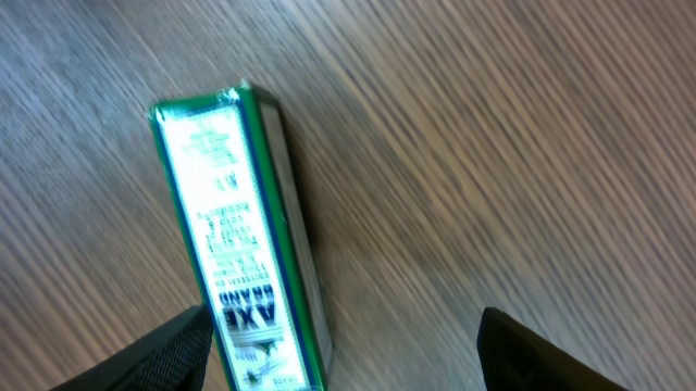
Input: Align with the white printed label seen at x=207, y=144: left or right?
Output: Left.
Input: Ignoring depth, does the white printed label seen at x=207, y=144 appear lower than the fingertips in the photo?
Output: No.
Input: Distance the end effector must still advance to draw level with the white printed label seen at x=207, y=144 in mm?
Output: ~19 mm.
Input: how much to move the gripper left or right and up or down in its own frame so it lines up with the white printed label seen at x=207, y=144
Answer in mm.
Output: Left 37 mm; up 44 mm.
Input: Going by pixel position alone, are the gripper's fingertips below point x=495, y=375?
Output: No.
